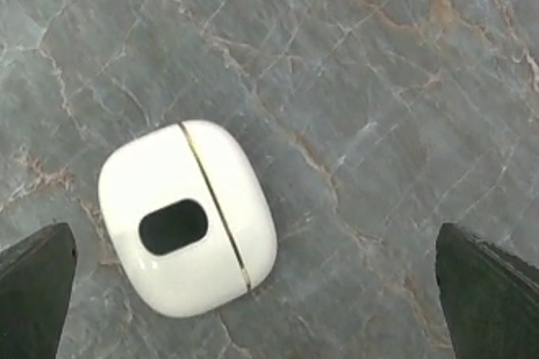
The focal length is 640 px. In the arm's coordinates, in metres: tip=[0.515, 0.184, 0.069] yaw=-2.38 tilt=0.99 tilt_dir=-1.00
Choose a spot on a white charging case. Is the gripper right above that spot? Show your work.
White charging case: at (187, 218)
Spot straight below the gripper: (226, 243)
Offset right in the picture: about -0.011 m
Offset up in the picture: about 0.006 m
Picture right, in the arm's axes = (cos(yaw), sin(yaw)) = (cos(-2.38), sin(-2.38)) = (-0.724, -0.690)
Picture up, in the arm's axes = (-sin(yaw), cos(yaw)) = (0.690, -0.724)
Move = offset right * picture right + offset up * picture up = -0.011 * (-0.724, -0.690) + 0.006 * (0.690, -0.724) = (0.012, 0.003) m
New position = tip + move = (0.515, 0.184) + (0.012, 0.003) = (0.527, 0.187) m
Distance to move = sqrt(0.012^2 + 0.003^2) = 0.012 m
Lined up (within 0.02 m)? 0.012 < 0.02, so yes
